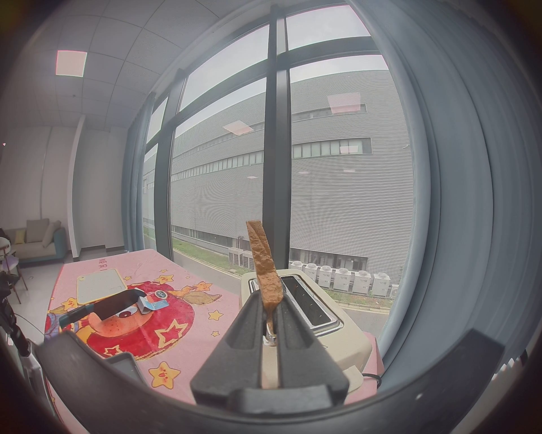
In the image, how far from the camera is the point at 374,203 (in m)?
0.534

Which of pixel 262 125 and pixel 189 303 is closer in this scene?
pixel 189 303

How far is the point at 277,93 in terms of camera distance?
0.622 metres

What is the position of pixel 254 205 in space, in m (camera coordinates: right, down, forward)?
(-0.096, -0.071, 0.893)

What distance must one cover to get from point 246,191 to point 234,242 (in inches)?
14.34

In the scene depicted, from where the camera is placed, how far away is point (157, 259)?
2.159ft

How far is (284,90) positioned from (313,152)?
0.424 m

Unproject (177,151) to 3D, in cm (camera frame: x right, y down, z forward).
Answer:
(-105.1, -74.4, 139.6)

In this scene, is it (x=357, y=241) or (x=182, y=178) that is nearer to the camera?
(x=357, y=241)

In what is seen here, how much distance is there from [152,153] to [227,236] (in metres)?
1.919

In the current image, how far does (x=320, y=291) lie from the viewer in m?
0.212

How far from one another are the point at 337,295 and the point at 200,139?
1.539 meters

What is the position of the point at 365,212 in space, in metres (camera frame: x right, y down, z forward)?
(0.404, -0.020, 0.556)

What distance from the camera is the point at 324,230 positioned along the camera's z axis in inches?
25.73

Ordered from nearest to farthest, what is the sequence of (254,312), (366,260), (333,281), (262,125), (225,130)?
(254,312), (366,260), (333,281), (262,125), (225,130)

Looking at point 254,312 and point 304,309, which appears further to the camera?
point 304,309

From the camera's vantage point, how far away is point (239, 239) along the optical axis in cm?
97.4

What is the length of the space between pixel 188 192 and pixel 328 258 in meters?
1.297

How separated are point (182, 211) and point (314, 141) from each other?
135.5 centimetres

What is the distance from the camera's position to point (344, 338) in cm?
11.6

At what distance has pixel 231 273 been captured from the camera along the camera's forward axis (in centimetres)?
104.3

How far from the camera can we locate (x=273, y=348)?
0.115 m

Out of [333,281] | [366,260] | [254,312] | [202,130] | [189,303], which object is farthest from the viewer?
[202,130]
